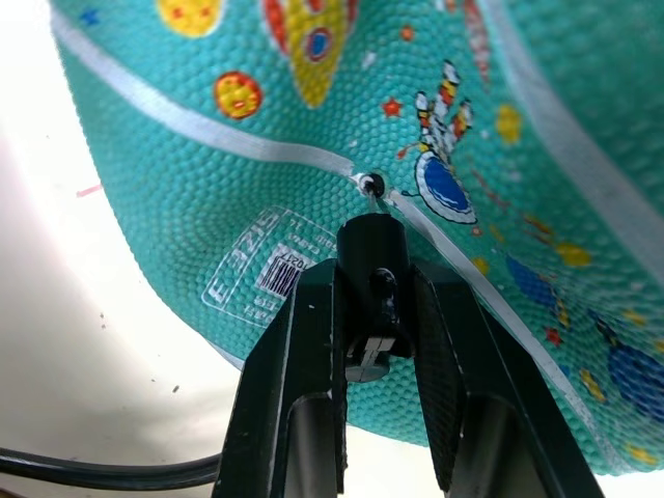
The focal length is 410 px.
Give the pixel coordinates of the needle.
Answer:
(369,189)

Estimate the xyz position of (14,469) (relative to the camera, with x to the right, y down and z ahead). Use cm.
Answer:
(-10.8, 7.6, 13.5)

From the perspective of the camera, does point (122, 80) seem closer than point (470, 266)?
Yes

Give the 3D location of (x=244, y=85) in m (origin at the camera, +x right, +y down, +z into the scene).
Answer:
(-0.015, -0.027, 0.068)

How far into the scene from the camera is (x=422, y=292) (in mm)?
82

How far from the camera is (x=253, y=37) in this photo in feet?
0.21

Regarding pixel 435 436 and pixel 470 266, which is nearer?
pixel 435 436

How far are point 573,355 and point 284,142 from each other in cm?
7.7

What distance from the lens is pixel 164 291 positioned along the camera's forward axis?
10.0cm

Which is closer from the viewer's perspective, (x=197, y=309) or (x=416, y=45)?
(x=416, y=45)

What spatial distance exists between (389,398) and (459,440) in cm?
3.9

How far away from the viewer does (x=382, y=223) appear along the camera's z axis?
0.09m

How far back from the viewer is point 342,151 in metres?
0.09

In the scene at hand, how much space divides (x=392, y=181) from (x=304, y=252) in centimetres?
2.8

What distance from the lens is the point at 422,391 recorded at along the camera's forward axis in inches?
3.19

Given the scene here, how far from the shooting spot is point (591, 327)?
7.9cm

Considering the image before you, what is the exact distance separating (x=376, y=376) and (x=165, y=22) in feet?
0.27

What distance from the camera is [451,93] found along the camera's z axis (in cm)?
6.9
